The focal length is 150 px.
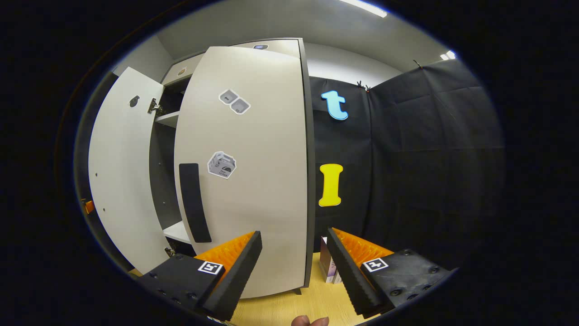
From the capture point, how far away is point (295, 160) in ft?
0.993

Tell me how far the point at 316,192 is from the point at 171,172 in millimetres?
840

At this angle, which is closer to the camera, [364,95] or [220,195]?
[220,195]

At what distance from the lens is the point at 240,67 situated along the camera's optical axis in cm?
28.5

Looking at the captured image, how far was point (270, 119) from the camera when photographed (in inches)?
11.72

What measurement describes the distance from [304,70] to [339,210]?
3.220 feet

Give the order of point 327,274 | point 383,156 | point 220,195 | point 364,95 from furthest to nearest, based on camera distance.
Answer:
point 364,95
point 383,156
point 327,274
point 220,195

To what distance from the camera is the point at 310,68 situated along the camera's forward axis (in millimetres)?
1001

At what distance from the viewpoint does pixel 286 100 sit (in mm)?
302

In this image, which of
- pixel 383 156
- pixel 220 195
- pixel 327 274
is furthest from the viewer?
pixel 383 156

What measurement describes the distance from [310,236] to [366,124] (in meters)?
1.052

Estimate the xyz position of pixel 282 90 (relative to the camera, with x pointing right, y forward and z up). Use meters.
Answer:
(-0.017, 0.302, 0.206)

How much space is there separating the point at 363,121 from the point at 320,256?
1091mm

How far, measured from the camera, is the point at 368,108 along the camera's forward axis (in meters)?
1.010

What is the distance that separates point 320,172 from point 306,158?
0.656 metres

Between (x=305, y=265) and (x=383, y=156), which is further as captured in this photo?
(x=383, y=156)

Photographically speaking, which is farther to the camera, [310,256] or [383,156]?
[383,156]

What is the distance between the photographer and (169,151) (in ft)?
1.383

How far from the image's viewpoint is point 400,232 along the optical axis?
666 mm

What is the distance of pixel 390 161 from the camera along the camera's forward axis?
0.831 metres

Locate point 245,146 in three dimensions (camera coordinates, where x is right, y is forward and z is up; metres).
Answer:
(-0.093, 0.289, 0.048)

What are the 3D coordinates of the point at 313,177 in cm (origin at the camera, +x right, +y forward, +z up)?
(5.1, 31.1, -2.7)

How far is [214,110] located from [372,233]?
1282mm
